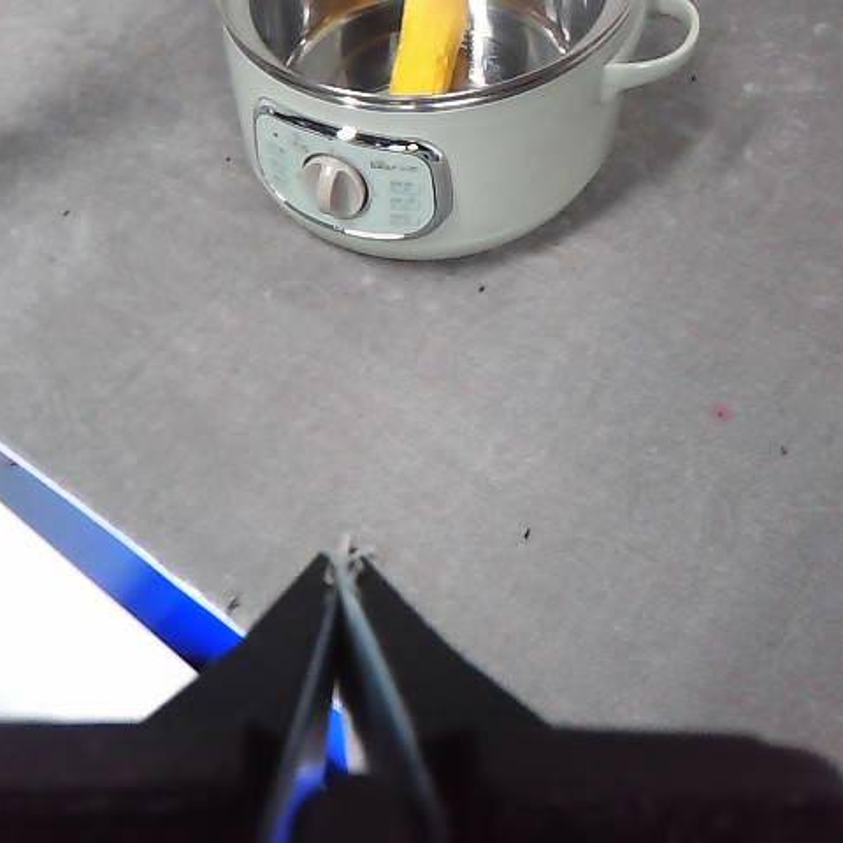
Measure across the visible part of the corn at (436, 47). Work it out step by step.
Physical size ~ 4.0 cm
Endpoints: (398, 41), (459, 52)
Apparent size = sqrt((459 - 398)**2 + (52 - 41)**2) = 62 px
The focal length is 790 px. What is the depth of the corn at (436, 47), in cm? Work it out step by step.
Distance = focal length * physical size / apparent size = 790 * 4.0 / 62 = 51.0 cm
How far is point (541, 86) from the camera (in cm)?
39.8
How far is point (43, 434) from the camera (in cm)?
47.7
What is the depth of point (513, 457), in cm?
44.6
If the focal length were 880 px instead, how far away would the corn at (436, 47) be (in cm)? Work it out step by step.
Distance = focal length * physical size / apparent size = 880 * 4.0 / 62 = 56.8 cm
